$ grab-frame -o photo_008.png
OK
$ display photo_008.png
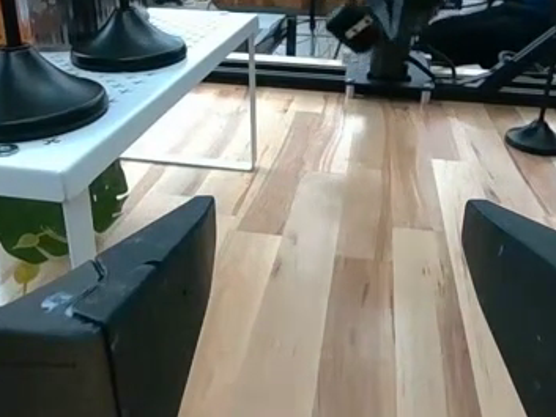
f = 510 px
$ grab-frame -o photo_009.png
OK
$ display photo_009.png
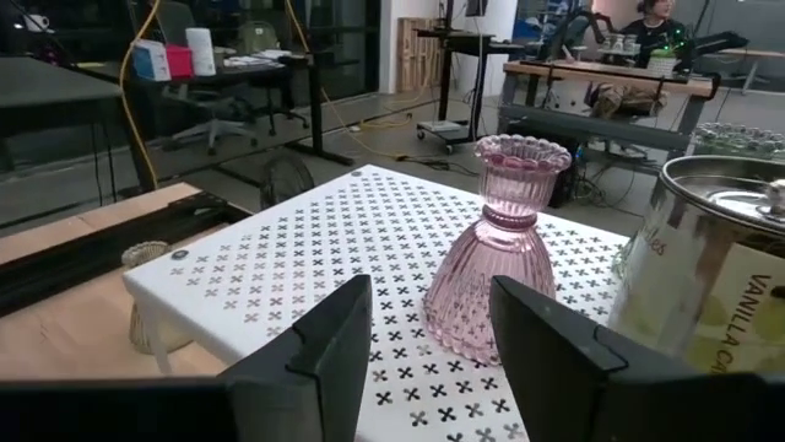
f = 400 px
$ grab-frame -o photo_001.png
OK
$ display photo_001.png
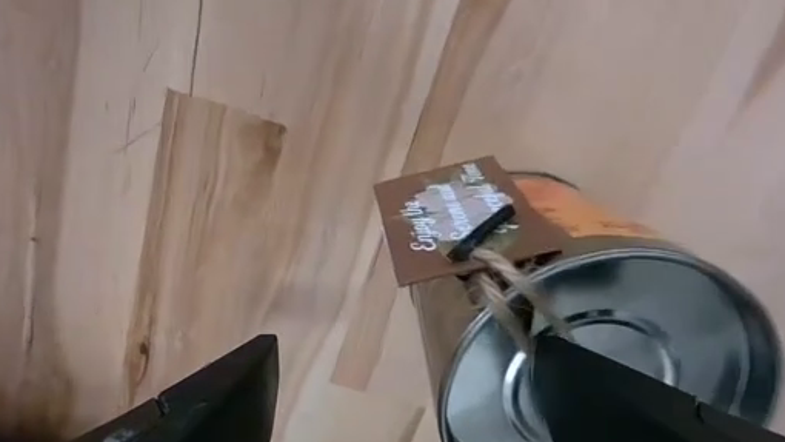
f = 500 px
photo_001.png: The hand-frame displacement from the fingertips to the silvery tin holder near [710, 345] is 3in to the right, 0in up and 0in forward.
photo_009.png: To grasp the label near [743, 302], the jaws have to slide right.
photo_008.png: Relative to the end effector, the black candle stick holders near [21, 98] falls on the left.
